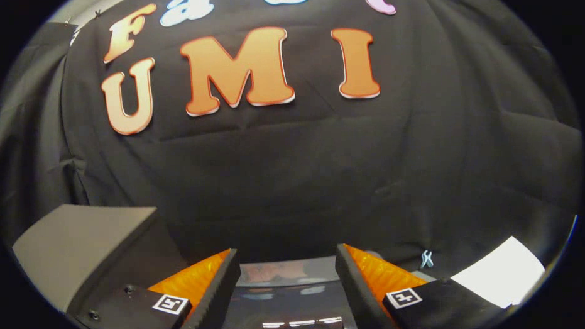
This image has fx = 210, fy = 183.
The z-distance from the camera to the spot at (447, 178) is 77.6 cm.
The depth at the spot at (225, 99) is 59.8 cm.
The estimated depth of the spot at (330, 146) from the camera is 68.4 cm.
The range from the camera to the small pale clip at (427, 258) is 91.3 cm.
